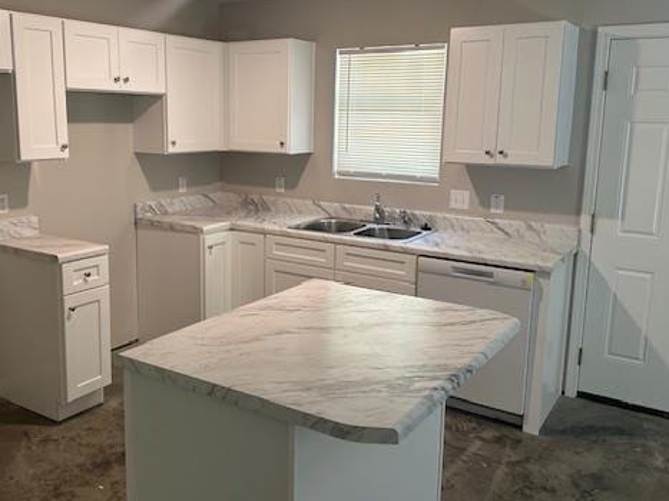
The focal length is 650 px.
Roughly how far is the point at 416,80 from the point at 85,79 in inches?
83.0

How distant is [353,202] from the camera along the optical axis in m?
4.70

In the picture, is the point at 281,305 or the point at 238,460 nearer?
the point at 238,460

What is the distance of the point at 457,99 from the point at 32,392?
2922 mm

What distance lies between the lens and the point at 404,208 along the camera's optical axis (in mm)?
4489

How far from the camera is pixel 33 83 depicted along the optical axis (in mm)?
3322

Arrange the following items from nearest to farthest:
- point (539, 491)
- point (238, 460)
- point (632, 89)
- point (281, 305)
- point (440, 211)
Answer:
point (238, 460) < point (281, 305) < point (539, 491) < point (632, 89) < point (440, 211)

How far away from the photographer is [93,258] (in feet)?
11.3

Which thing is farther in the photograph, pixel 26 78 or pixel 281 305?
pixel 26 78

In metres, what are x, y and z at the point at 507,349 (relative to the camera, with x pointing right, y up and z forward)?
(0.92, -0.53, 3.59)

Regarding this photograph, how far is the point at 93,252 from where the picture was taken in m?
3.44

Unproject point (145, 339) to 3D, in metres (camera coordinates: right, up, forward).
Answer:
(-1.36, -0.64, 4.63)

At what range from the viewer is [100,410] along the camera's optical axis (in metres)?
3.64

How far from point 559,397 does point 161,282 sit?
2660 mm

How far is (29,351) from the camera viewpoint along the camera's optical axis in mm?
3512

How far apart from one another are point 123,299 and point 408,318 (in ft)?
9.10

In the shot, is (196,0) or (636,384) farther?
(196,0)

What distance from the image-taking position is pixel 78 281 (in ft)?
11.1

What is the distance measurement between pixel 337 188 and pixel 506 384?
6.10 ft

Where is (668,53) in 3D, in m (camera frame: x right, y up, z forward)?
(1.76, 1.05, 3.57)

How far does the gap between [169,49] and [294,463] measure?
3265 mm

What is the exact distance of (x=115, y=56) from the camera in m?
3.80

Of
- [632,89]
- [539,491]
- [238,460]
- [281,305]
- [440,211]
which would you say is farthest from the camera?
[440,211]
